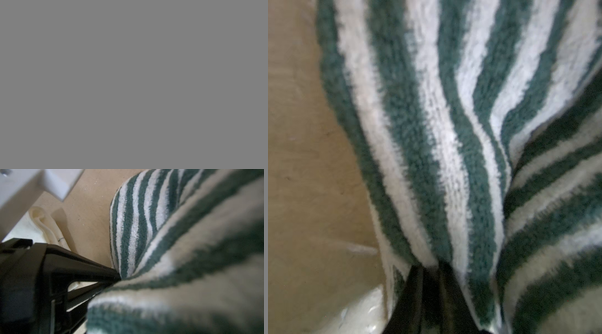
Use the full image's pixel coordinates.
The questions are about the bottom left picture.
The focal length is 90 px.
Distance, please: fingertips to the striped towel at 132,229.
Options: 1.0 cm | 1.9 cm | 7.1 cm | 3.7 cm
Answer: 7.1 cm
